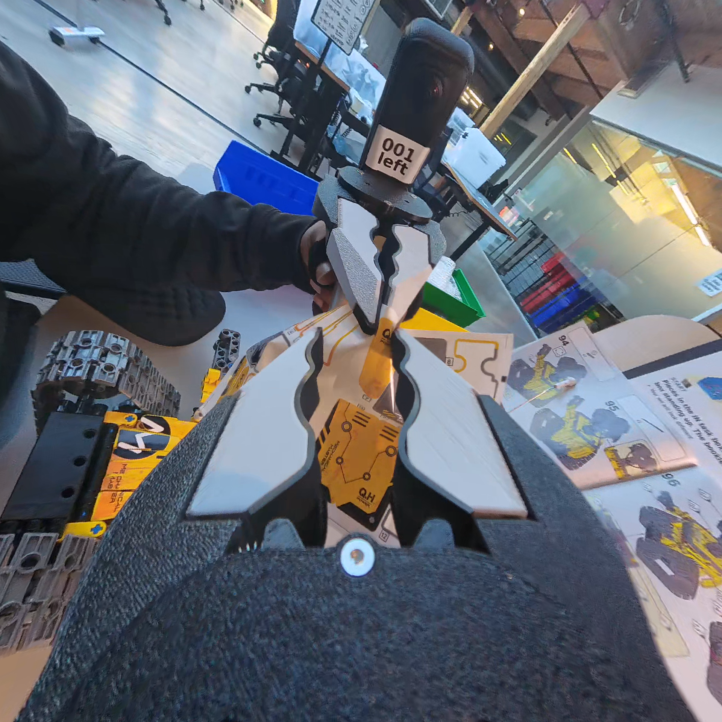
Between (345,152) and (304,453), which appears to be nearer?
(304,453)

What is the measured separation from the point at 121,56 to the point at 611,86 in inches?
264.69

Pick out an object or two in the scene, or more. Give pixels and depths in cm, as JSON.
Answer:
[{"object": "open instruction booklet", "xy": [609, 422], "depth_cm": 30.8}, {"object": "yellow tracked model", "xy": [129, 449], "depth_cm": 18.8}, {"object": "sticker sheet", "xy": [363, 449], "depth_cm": 14.1}]

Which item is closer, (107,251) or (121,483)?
(121,483)

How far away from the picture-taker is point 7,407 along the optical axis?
240 millimetres

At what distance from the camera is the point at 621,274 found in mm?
3759

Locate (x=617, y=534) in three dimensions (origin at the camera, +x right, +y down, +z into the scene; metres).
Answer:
(0.222, 0.150, 0.262)

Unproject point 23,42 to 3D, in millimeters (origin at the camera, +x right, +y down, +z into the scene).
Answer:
(-1793, -1691, 1609)

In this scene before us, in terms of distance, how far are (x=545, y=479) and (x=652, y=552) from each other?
29.6 centimetres

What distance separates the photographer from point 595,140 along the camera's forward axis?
4694 millimetres

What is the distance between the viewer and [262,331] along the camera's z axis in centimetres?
44.6

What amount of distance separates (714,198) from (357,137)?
12.800 feet

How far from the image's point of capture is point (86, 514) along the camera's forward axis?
161 millimetres

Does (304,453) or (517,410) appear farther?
(517,410)

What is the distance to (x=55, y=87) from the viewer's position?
1.561 meters

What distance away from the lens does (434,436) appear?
0.079 m

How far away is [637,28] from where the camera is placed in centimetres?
401.6

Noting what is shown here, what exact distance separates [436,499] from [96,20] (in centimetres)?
385.6
